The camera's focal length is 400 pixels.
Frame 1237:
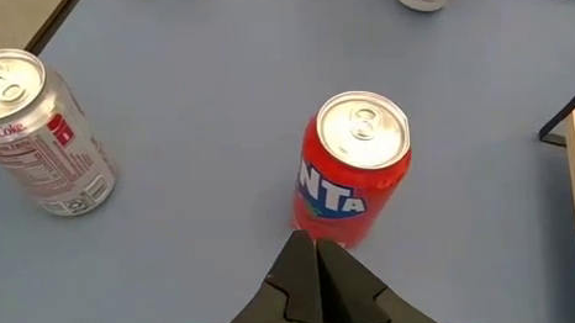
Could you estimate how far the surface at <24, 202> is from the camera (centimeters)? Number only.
32.3
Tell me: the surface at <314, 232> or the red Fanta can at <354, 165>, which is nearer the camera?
red Fanta can at <354, 165>
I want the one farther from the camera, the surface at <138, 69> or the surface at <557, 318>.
surface at <138, 69>
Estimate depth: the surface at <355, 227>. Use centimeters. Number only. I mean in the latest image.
27.4
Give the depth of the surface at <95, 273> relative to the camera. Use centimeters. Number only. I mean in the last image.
29.8
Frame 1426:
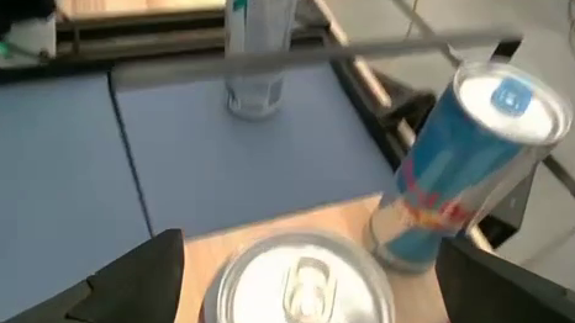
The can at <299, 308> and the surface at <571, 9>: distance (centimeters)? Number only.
315.4
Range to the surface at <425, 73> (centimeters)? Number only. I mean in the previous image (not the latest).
43.2
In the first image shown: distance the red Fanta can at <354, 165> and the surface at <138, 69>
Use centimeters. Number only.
28.0
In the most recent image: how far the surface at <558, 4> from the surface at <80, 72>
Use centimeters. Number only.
299.8
